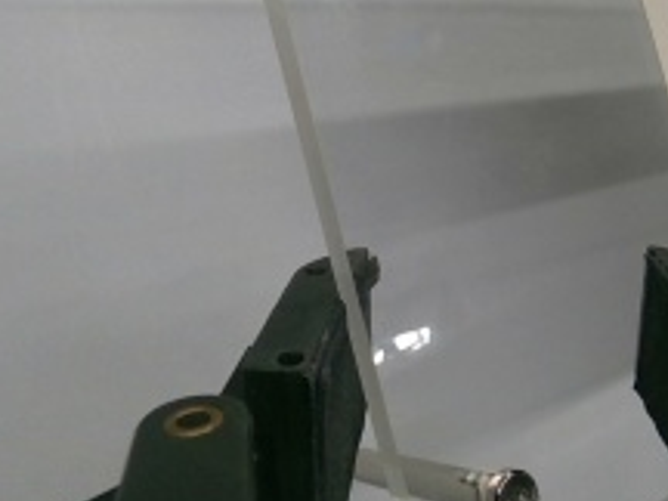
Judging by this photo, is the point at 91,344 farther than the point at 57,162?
No

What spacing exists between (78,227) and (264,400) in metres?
0.108

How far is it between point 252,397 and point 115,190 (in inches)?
4.53

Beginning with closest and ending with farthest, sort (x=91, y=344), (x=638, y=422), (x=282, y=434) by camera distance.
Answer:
1. (x=282, y=434)
2. (x=91, y=344)
3. (x=638, y=422)

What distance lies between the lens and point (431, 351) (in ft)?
0.552

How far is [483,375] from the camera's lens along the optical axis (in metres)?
0.168

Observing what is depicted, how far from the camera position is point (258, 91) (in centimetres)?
21.2

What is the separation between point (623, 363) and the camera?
183 mm

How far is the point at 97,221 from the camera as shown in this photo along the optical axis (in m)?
0.169

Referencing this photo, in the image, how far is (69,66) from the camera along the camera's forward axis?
197 mm

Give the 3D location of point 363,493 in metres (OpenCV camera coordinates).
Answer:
(0.006, 0.049, 0.136)

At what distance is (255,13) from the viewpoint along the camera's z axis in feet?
0.772

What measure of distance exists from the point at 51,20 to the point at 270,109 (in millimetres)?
66

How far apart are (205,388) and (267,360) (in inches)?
3.09

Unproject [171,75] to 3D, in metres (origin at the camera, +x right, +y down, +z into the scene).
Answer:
(-0.046, -0.051, 0.206)

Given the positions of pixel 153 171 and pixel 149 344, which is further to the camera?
pixel 153 171

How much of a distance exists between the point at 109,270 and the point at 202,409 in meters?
0.097

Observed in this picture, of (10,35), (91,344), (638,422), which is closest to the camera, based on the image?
(91,344)

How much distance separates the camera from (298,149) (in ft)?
0.660

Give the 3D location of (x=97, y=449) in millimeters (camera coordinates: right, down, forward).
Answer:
(-45, 39, 136)

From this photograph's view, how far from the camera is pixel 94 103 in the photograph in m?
0.192

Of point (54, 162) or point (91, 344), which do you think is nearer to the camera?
point (91, 344)
